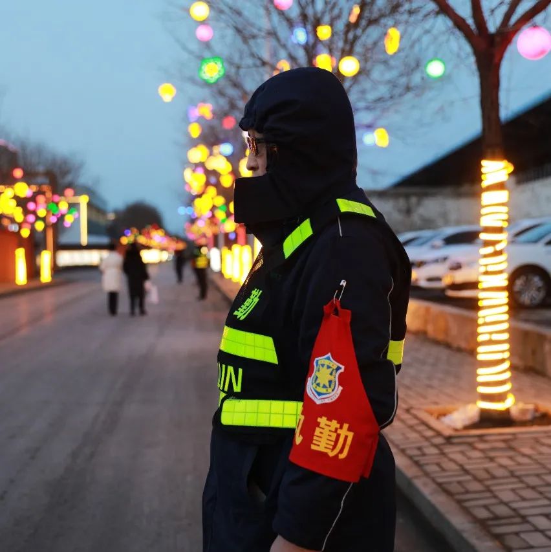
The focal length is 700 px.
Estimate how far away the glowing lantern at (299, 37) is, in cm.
1128.9
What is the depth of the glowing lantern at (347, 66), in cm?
1011.7
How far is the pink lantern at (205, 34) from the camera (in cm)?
1111.7
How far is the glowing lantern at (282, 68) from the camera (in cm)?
1272.7
